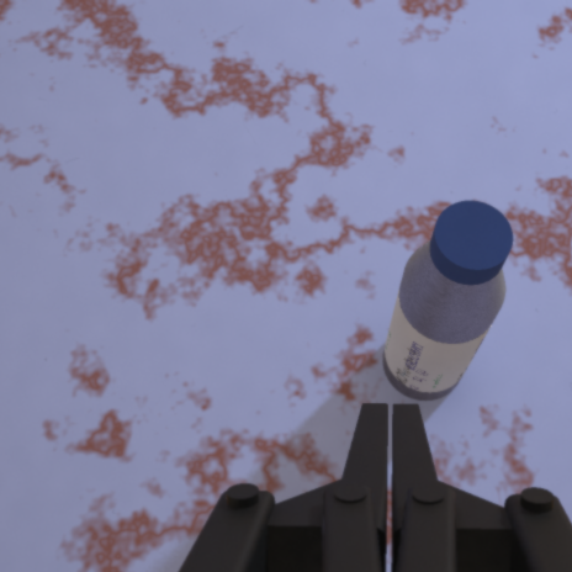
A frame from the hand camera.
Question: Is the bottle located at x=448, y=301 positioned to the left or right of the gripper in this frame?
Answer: right

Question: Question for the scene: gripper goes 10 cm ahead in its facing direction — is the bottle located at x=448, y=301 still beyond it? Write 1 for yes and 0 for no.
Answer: 1

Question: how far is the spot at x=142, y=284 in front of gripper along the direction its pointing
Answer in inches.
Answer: 10.4

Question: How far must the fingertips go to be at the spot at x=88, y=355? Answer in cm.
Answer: 29.0

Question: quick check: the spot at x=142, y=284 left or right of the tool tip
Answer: left

